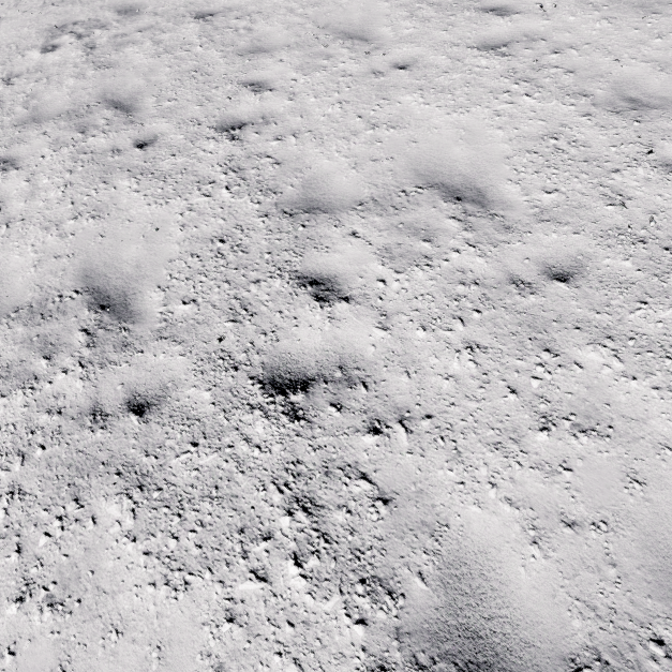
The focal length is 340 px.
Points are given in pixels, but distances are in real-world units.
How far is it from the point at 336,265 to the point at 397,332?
1.02m

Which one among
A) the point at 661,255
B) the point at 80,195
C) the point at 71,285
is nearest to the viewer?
the point at 661,255

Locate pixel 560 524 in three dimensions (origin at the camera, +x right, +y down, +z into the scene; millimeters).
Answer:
(1546, 1303, 2367)

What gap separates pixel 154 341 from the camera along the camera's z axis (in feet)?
11.4

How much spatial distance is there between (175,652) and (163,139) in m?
5.98

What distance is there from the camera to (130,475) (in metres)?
2.85

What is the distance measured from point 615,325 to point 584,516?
1636 millimetres

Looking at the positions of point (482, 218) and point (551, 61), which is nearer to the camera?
point (482, 218)

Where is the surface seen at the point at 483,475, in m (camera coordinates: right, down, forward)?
(1.11, 1.04, 2.56)

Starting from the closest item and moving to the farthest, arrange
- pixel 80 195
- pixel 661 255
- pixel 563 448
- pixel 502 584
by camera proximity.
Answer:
pixel 502 584, pixel 563 448, pixel 661 255, pixel 80 195

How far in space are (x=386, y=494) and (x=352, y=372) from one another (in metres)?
1.02

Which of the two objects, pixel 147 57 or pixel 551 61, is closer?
pixel 551 61

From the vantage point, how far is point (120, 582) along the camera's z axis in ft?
8.16

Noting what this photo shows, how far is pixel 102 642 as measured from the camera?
233 centimetres

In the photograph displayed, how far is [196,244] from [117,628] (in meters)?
3.51

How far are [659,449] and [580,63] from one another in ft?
16.8

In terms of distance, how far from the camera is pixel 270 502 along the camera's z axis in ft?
8.65

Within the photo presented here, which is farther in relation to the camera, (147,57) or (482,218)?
(147,57)

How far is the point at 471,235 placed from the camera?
3615 mm

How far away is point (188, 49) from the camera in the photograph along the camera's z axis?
6416mm

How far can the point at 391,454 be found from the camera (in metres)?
2.70

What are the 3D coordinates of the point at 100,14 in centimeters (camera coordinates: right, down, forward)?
(-551, -750, 801)

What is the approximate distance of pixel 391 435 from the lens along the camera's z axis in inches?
109
